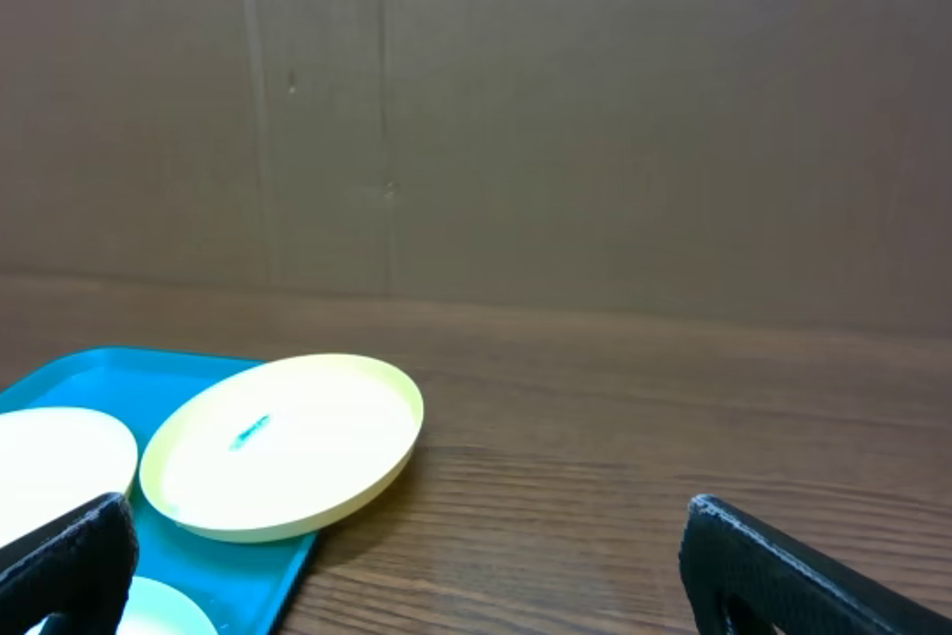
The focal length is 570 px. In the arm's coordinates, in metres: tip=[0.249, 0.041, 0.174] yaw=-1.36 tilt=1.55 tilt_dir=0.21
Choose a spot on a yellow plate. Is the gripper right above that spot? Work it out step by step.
Yellow plate: at (282, 448)
Where the gripper would land: below the image
Error right in the image ≈ -0.089 m
Error up in the image ≈ 0.246 m
Image right, in the arm's axes = (cos(yaw), sin(yaw)) = (cos(-1.36), sin(-1.36)) = (0.209, -0.978)
Image up, in the arm's axes = (-sin(yaw), cos(yaw)) = (0.978, 0.209)
Move = error right × image right + error up × image up = -0.089 × (0.209, -0.978) + 0.246 × (0.978, 0.209) = (0.222, 0.138) m
Goal = tip + move = (0.249, 0.041) + (0.222, 0.138) = (0.471, 0.179) m
Length of the move = √(0.222² + 0.138²) = 0.261 m
Lined up (within 0.02 m)? 0.261 ≥ 0.02, so no
